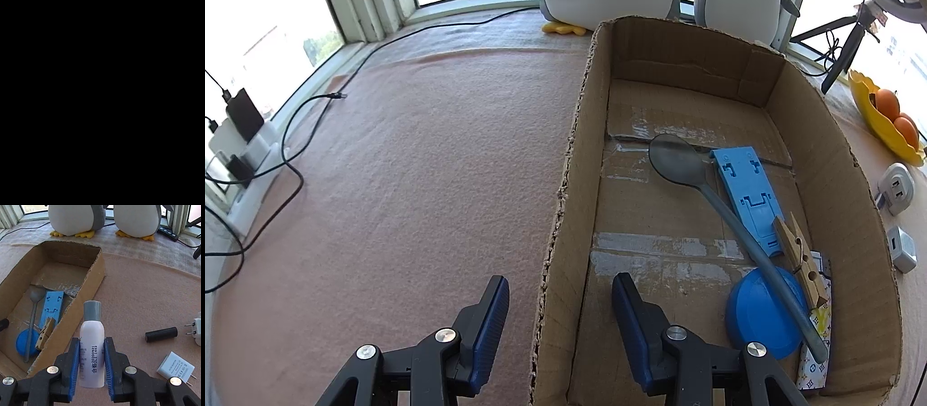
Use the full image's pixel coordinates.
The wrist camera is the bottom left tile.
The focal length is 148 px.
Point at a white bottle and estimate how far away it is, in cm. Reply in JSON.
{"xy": [92, 345], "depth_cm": 10.6}
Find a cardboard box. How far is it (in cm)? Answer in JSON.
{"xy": [88, 283], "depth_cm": 23.1}
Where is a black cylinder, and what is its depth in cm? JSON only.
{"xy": [161, 334], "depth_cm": 20.4}
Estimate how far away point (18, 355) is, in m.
0.236
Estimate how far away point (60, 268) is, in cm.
32.9
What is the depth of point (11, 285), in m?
0.282
